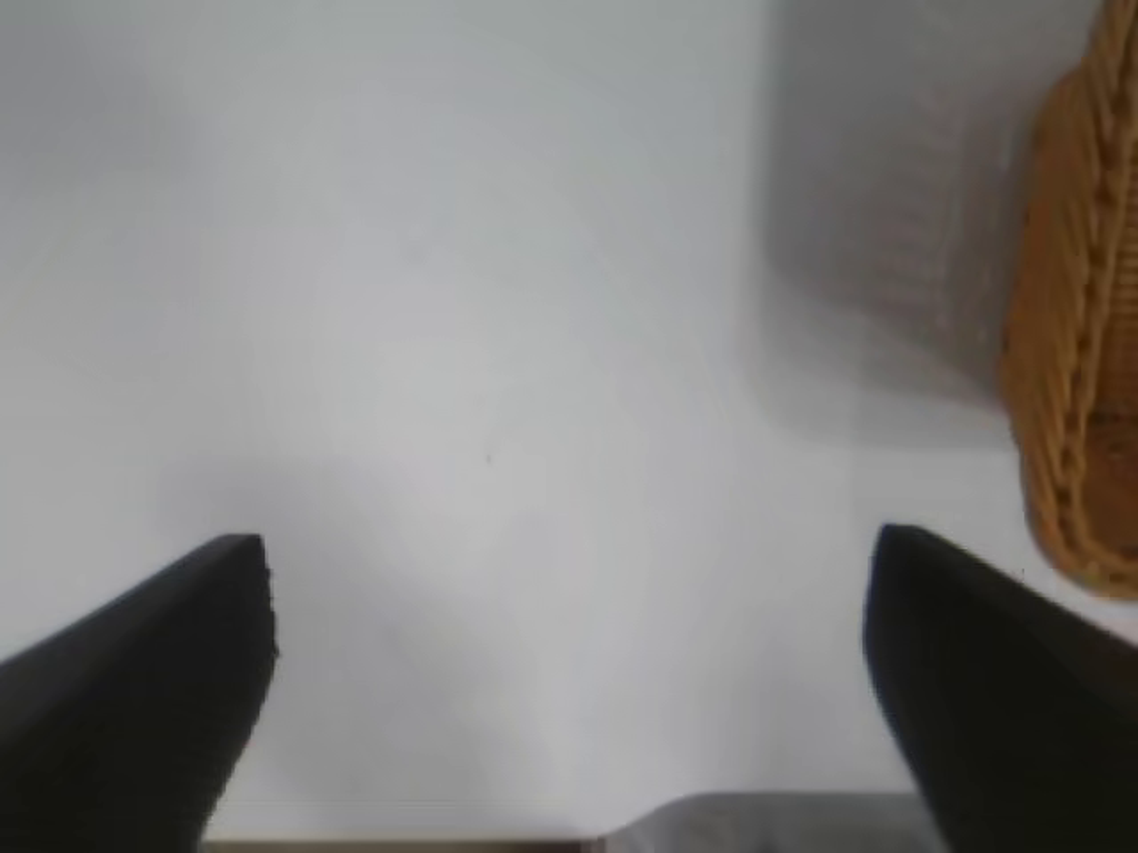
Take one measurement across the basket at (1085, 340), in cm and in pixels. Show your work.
True size ≈ 14.2 cm
Edges: (1068, 73), (1068, 578)
Apparent size = 578 - 73 = 505 px
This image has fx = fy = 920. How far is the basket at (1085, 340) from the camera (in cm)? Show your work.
Distance from the camera = focal length * true size / apparent size = 920 * 14.2 / 505 = 25.9 cm
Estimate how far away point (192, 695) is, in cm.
10.0
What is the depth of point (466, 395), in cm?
33.3
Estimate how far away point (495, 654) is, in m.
0.36
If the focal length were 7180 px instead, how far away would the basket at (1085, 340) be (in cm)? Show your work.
Distance from the camera = focal length * true size / apparent size = 7180 * 14.2 / 505 = 201.9 cm
